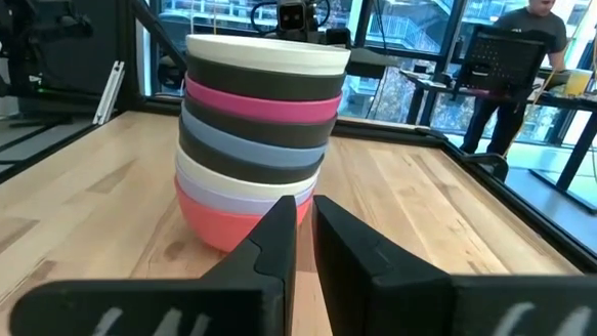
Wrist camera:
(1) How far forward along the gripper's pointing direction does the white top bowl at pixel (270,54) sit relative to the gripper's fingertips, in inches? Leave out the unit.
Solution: 6.1
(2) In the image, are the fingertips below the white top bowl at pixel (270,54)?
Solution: yes
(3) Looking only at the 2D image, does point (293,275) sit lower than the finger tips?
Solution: yes
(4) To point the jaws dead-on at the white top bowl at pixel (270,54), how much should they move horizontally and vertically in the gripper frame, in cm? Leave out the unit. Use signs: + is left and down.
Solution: 1.5, -3.7
